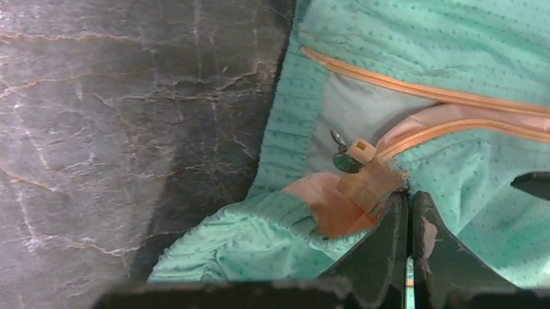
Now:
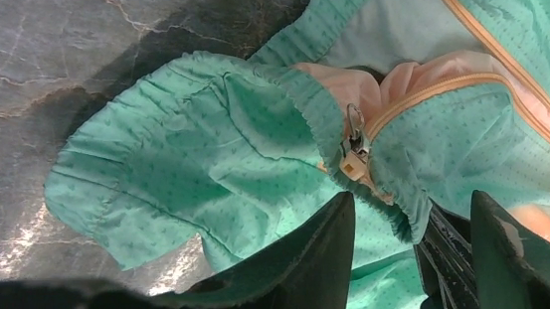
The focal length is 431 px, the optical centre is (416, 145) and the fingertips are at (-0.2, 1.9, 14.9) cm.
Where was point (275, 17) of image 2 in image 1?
[235, 183]
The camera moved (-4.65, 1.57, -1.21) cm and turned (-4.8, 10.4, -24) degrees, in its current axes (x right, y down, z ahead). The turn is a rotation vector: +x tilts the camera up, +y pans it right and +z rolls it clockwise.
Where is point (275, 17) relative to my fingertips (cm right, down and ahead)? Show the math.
Match in image 1: (235, 183)
Lens distortion: small
With the camera's turn undone = (235, 183) rotated by (4.8, -10.4, 24) degrees = (144, 47)
Shift in x = 144 − 275 = -131 px
Pixels from centre = 144 − 416 = -272 px
Depth = (focal length × move right − pixels from centre × move ahead) ÷ shift = (431 × (-4.65) − (-272) × (-1.21)) ÷ (-131) = (-2004.15 − 329.12) ÷ (-131) = -2333.27 ÷ (-131) = 17.8 cm
Right of the camera = (x − centre x) × depth ÷ focal length = (275 − 416) × 17.8 ÷ 431 = -5.8 cm
Down from the camera = (y − centre y) × depth ÷ focal length = (17 − 145) × 17.8 ÷ 431 = -5.3 cm
Offset = (right, down, depth) − fingertips = (-5.8, -5.3, 17.8) − (-0.2, 1.9, 14.9) = (-5.6, -7.2, 2.9) cm
Would the fingertips close on that exact spot? no
